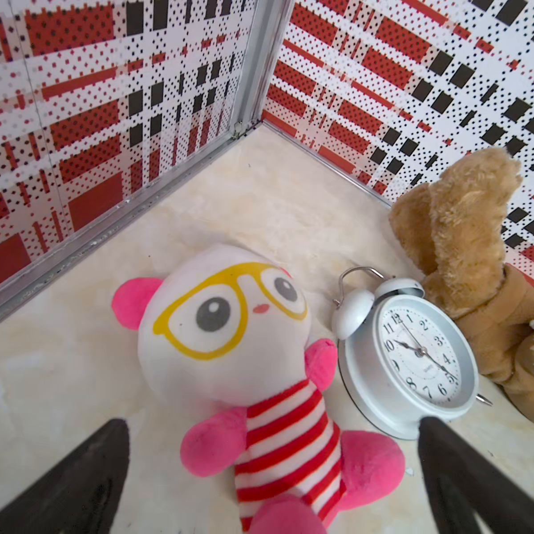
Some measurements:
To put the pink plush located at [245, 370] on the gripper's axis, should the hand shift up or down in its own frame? down
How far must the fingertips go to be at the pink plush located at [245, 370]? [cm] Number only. 8.4
